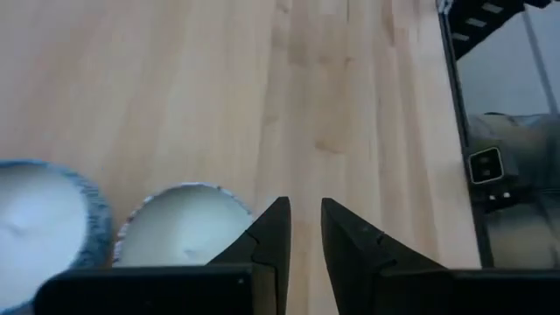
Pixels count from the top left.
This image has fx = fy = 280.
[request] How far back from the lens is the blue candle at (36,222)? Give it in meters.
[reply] 0.134 meters
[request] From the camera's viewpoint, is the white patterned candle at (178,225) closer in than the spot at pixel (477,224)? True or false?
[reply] True
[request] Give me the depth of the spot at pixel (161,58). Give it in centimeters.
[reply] 34.4 centimeters
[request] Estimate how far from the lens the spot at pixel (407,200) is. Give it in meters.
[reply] 0.364 meters
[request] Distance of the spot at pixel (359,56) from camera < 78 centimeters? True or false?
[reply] True
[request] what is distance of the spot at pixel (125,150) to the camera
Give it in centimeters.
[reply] 29.7 centimeters
